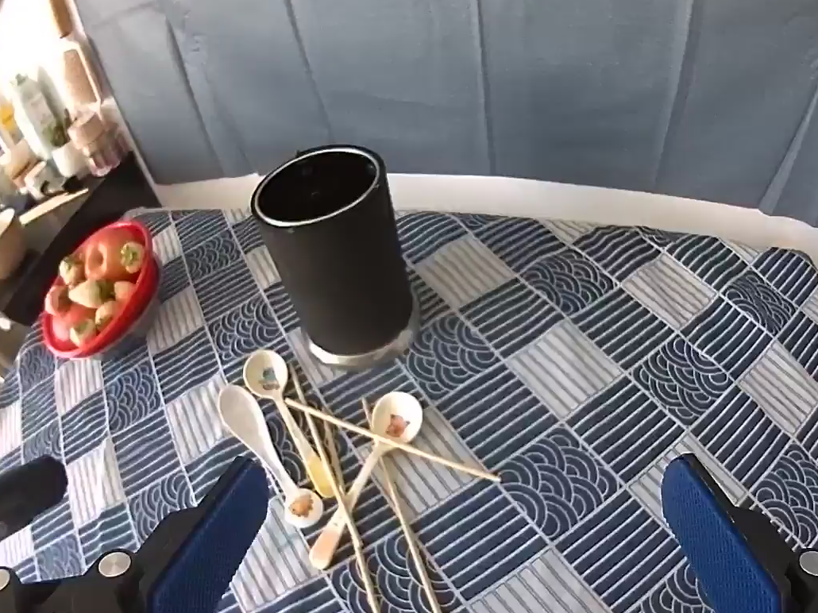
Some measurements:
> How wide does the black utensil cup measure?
10 cm
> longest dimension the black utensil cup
19 cm
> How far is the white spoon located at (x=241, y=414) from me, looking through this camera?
39 cm
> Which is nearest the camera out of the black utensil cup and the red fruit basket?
the black utensil cup
